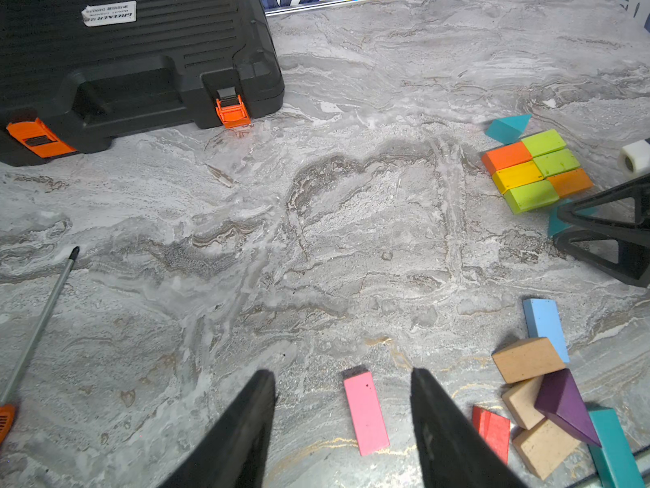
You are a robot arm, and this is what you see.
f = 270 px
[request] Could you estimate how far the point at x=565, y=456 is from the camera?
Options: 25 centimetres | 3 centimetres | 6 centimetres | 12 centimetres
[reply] 25 centimetres
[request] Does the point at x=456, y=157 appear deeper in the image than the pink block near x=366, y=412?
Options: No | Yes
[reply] Yes
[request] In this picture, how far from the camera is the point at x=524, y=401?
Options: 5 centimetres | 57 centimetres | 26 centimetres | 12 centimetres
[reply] 26 centimetres
